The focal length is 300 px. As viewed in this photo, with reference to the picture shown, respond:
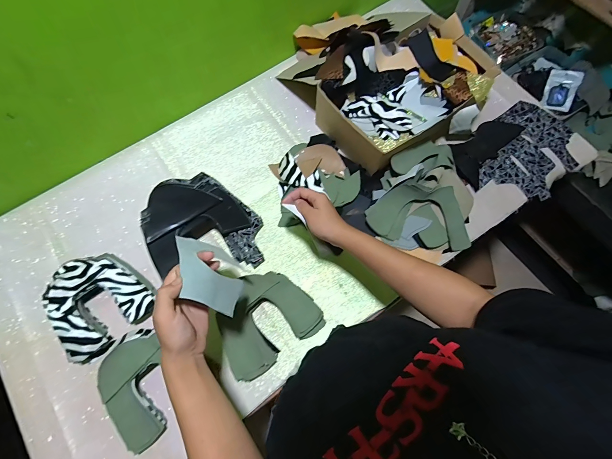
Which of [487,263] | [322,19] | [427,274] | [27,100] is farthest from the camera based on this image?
[487,263]

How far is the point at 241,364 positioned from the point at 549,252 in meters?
1.20

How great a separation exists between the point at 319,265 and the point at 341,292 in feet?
0.22

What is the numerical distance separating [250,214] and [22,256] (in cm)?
45.1

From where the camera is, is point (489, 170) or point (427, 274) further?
point (489, 170)

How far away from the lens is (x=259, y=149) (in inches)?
26.36

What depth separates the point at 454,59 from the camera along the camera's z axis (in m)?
0.61

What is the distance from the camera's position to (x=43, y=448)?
19.01 inches

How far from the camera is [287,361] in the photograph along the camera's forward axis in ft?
1.73

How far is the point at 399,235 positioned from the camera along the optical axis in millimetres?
587

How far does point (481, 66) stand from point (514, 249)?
0.99 meters

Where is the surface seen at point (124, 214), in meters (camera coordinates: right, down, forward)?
(-0.379, -0.032, 0.624)

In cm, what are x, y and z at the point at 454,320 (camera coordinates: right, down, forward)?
(18.0, 11.0, 36.3)

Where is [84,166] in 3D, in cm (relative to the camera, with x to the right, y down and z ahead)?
(-49.1, -13.8, 66.2)

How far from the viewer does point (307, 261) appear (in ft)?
1.94

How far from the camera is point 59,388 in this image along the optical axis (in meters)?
0.51

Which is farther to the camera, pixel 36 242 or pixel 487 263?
pixel 487 263

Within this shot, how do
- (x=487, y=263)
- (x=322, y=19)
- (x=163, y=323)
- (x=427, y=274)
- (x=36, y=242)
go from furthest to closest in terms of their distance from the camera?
(x=487, y=263)
(x=322, y=19)
(x=36, y=242)
(x=427, y=274)
(x=163, y=323)

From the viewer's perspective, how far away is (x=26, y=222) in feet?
1.99

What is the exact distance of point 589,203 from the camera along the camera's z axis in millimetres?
736

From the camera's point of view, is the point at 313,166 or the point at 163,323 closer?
the point at 163,323

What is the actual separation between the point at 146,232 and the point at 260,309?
0.795 ft

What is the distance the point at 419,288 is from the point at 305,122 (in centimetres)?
46.3
